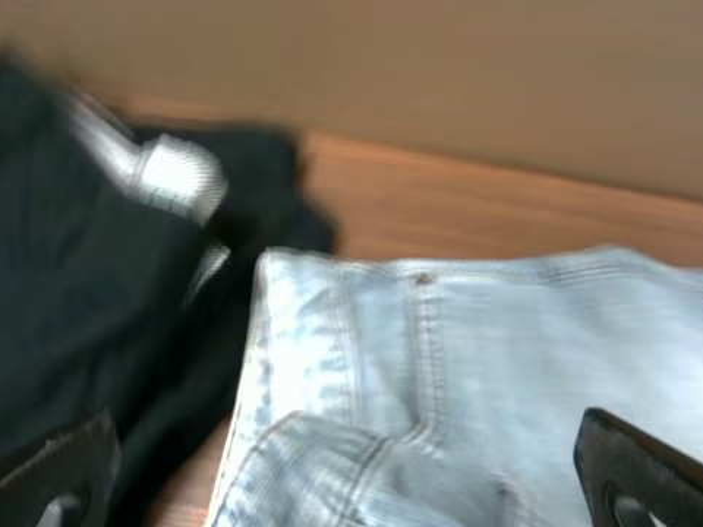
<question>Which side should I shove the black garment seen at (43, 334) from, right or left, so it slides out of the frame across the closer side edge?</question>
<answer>right</answer>
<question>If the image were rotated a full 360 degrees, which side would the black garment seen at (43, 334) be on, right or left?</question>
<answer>left</answer>
